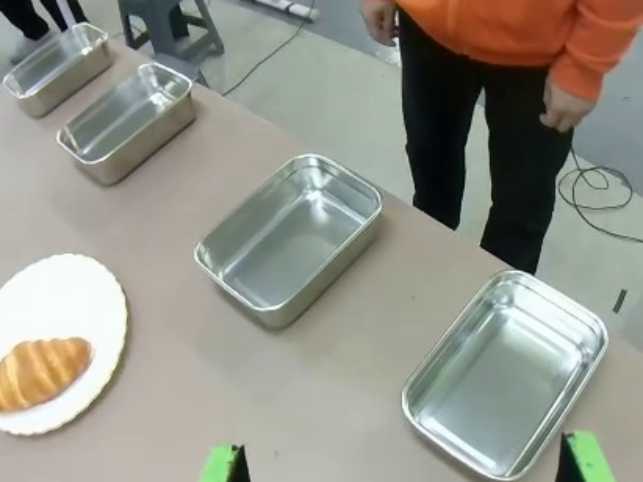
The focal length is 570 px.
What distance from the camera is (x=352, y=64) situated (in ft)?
7.34

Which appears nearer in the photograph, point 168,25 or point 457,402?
point 457,402

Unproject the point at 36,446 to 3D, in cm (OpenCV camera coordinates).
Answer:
(-30.5, 20.6, 51.6)

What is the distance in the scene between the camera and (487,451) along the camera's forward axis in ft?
1.51

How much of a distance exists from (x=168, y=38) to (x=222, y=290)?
189.9 cm

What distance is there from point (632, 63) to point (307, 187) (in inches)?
83.03

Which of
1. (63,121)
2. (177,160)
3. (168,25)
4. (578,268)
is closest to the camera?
(177,160)

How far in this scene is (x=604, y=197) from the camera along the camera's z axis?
1.69 metres

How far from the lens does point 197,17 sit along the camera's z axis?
97.45 inches

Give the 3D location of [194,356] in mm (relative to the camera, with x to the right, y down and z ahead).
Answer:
(-130, 114, 556)

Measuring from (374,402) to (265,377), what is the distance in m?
0.11

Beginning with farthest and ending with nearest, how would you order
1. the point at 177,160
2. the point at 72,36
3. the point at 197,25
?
the point at 197,25, the point at 72,36, the point at 177,160

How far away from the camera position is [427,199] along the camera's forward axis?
1.27 meters

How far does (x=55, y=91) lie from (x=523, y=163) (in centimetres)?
84.7

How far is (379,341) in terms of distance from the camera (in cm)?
54.0

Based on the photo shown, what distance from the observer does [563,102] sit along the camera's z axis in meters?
0.79

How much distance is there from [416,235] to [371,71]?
1728mm

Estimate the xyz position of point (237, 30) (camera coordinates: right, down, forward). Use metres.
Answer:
(-0.401, -0.976, 2.491)

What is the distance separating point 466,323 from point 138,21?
258.3 centimetres

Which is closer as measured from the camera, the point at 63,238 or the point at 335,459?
the point at 335,459

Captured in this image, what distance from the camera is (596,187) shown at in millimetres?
1720

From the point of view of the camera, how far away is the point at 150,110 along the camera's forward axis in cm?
80.2

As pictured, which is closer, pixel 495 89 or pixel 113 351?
pixel 113 351
